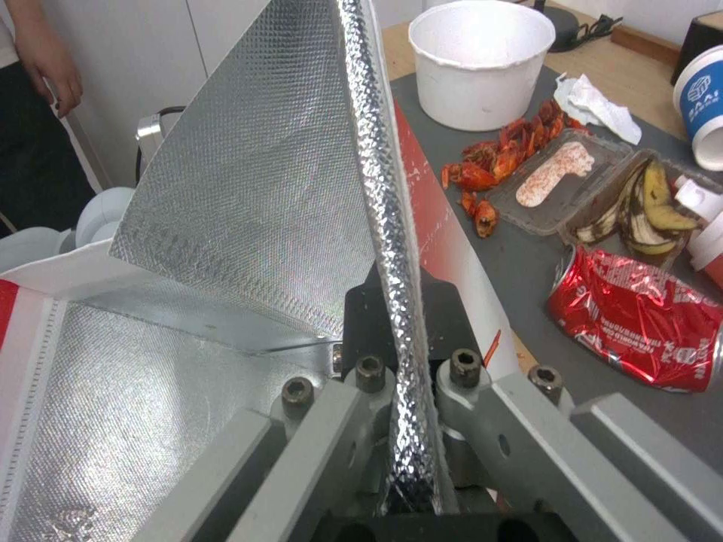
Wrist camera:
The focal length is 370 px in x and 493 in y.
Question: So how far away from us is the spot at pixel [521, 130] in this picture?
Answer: 533 millimetres.

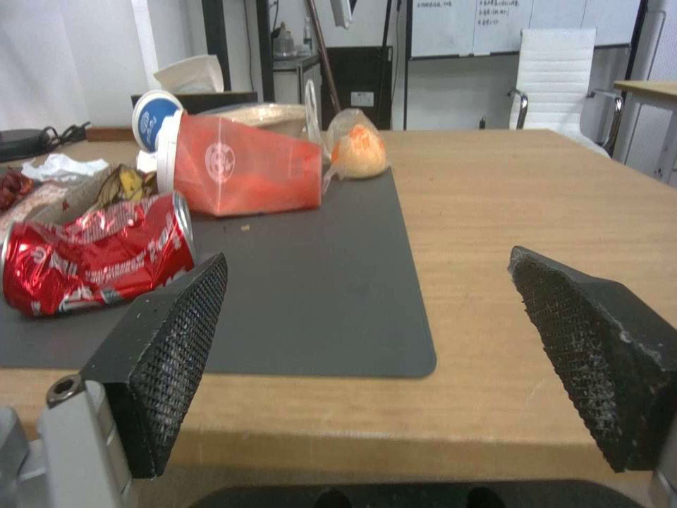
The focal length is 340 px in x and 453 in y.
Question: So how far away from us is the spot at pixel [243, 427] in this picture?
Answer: 183 millimetres.

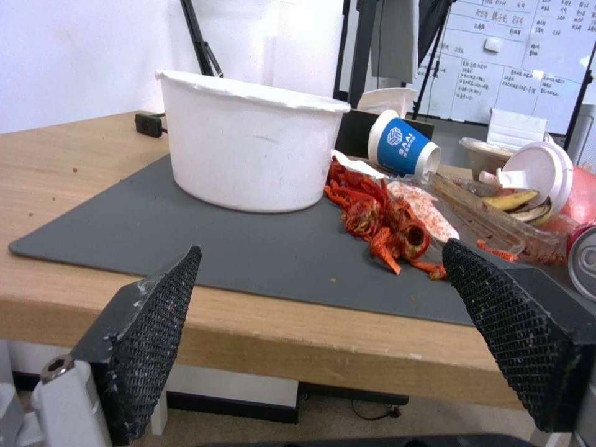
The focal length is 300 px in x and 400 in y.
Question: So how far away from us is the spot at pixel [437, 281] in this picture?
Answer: 244 millimetres.

